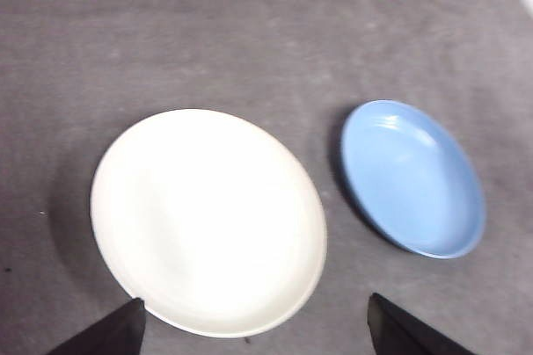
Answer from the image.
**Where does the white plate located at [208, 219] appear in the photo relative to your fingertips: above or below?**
The white plate located at [208, 219] appears above the fingertips in the photo.

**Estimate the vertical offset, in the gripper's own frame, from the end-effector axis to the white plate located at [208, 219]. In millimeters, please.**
You'd move 58 mm down.

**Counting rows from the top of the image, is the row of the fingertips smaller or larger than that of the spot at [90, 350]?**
The row number is smaller for the fingertips.

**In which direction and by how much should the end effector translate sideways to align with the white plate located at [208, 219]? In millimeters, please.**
That's 45 mm to the left.

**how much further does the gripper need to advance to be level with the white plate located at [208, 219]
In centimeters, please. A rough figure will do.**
The white plate located at [208, 219]: 22 cm.

